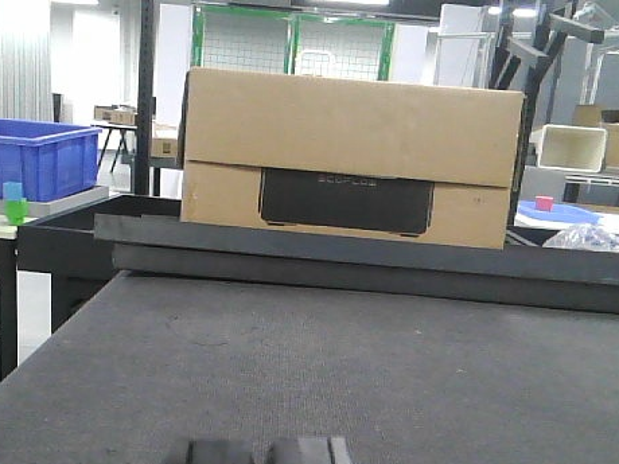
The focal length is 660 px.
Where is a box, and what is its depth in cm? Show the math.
Location: (303, 153)
Opposite edges: (183, 145), (512, 170)
Size in the image = √((512 − 183)² + (170 − 145)²) = 330 px
Actual size ≈ 46.7 cm
Depth = focal length × actual size / size in the image = 660 × 46.7 / 330 = 93.4 cm
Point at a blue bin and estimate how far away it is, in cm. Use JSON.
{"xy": [45, 155], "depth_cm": 156.4}
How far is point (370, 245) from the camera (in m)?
0.937
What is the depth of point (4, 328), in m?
1.469
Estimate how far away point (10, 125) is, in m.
1.907
